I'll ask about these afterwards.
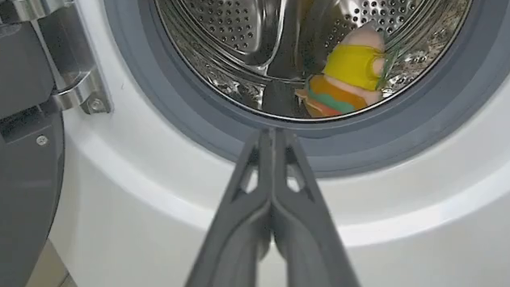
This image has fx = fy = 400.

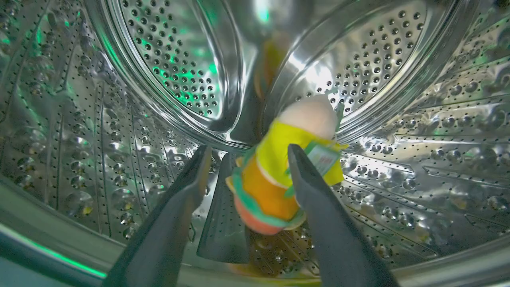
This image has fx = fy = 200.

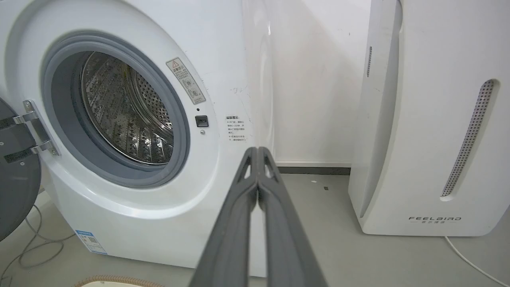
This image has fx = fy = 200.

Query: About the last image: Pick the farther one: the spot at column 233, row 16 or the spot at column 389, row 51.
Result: The spot at column 389, row 51.
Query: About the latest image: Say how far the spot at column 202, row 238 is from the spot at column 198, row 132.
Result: 28.6 cm.
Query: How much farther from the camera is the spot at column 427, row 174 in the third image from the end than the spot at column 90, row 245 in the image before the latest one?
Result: 27.1 cm.
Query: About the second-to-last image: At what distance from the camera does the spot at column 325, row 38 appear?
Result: 31.0 cm.
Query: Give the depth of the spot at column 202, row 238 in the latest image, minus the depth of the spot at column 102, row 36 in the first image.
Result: 15.8 cm.
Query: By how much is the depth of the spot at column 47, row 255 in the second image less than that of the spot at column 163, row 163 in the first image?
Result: 30.7 cm.
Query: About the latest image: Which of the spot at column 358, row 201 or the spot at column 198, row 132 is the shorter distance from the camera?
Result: The spot at column 198, row 132.
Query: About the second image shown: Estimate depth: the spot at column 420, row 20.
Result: 26.9 cm.
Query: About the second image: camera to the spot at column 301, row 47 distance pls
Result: 31.9 cm.
